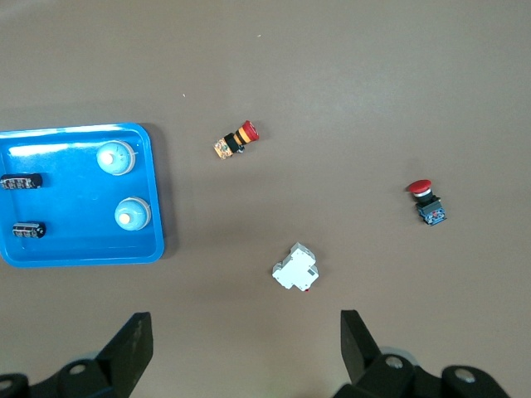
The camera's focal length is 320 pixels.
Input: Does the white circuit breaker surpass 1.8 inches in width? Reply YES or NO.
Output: YES.
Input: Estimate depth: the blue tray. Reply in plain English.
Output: The range from the camera to the blue tray is 24.6 inches.
